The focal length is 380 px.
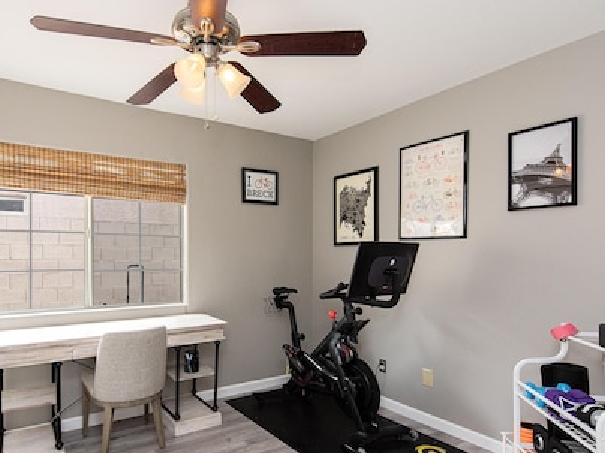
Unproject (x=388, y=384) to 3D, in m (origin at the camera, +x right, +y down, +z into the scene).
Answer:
(0.71, 1.38, 3.43)

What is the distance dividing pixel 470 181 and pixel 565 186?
0.56 m

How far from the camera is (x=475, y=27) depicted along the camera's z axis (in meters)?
2.34

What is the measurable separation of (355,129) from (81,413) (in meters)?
3.41

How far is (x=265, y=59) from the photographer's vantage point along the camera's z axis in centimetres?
246

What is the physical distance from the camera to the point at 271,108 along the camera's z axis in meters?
2.27

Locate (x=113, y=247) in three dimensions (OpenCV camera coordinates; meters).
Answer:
(-1.65, 0.18, 3.11)

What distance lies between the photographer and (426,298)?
321cm

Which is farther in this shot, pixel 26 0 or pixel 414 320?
pixel 414 320

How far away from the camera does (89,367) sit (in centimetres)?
266

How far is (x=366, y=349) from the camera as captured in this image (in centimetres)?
364

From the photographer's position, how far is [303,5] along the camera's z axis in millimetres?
1988

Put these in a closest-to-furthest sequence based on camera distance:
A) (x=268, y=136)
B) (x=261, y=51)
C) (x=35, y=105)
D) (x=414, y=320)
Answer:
(x=261, y=51) → (x=35, y=105) → (x=414, y=320) → (x=268, y=136)

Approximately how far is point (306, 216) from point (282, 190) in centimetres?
41

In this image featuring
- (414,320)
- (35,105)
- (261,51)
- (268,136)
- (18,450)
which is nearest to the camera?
(261,51)

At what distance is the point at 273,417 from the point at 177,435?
2.64ft

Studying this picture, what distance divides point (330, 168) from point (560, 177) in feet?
6.51

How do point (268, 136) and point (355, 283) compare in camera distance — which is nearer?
point (355, 283)

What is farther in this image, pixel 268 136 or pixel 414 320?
pixel 268 136

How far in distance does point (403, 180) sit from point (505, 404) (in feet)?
5.75

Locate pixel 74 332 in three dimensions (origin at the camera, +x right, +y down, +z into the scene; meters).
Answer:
(-1.58, 0.74, 2.41)

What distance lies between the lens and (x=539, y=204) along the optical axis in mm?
2644

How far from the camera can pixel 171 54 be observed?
2340mm
